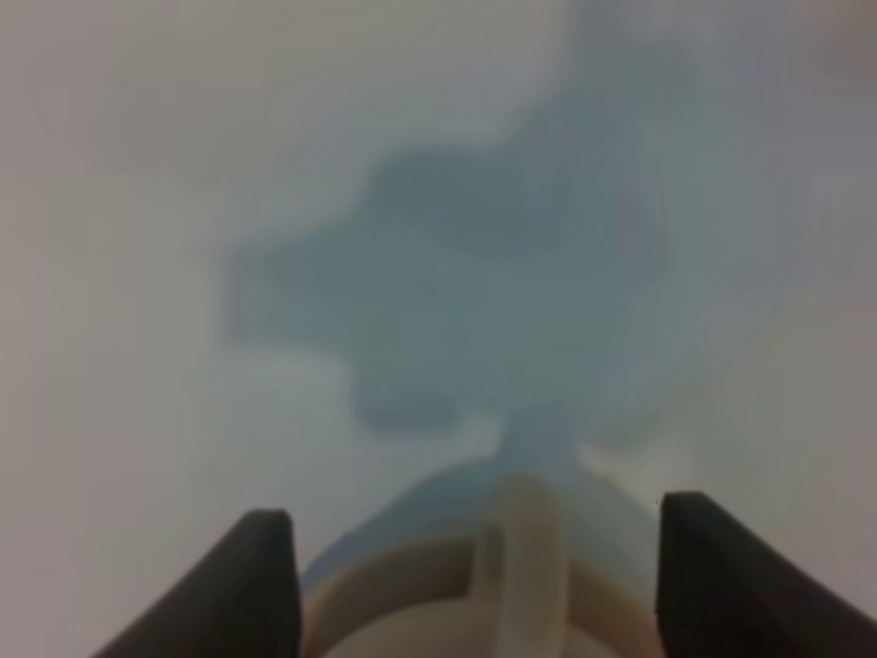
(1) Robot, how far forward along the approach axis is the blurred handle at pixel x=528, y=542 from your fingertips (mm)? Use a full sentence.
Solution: For the fingertips to be even with the blurred handle at pixel x=528, y=542, the arm must advance 67 mm.
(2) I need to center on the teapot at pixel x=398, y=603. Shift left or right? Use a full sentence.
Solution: Relative to the end effector, the teapot at pixel x=398, y=603 falls on the left.
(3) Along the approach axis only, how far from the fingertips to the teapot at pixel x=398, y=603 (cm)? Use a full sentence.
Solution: The remaining forward travel before the fingers are even with the teapot at pixel x=398, y=603 is 6.0 cm.
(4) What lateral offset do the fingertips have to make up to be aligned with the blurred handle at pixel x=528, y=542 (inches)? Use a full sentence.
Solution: Measured sideways from the fingers, the position of the blurred handle at pixel x=528, y=542 is 0.8 in to the right.
